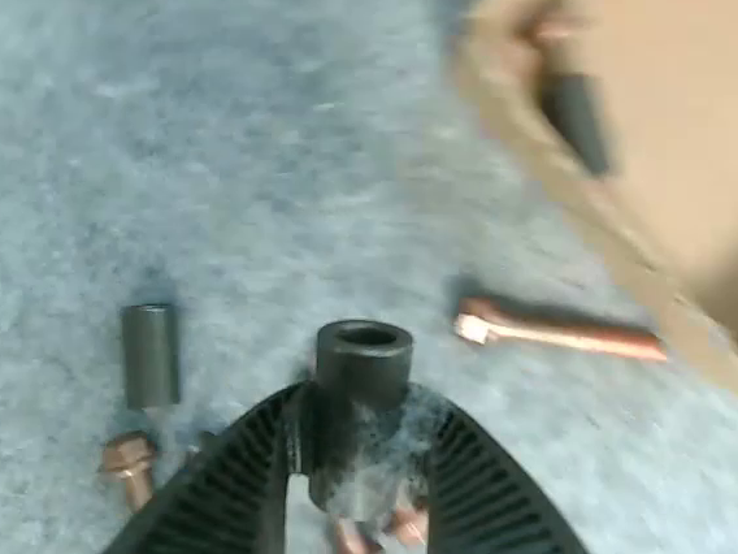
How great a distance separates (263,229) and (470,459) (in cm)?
12.7

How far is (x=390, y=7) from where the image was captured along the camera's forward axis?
19.9cm

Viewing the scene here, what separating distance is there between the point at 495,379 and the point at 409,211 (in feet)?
0.222

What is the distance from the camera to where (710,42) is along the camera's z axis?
197 mm

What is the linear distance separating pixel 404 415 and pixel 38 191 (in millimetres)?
162

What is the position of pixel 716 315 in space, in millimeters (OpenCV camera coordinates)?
(124, 14, 205)

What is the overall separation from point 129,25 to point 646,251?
0.178m

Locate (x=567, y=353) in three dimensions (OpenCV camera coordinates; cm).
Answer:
(7.1, 2.7, 20.9)

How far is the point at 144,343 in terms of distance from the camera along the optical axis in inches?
7.71

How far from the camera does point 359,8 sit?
0.199 m

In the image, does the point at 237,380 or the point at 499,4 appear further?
the point at 237,380

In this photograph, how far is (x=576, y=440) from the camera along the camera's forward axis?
21.1 centimetres

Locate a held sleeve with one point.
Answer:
(367, 360)

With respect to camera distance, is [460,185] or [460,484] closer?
[460,484]

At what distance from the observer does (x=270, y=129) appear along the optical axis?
0.202 meters

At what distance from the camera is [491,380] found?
0.687 ft

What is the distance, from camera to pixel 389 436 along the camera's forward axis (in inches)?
4.24
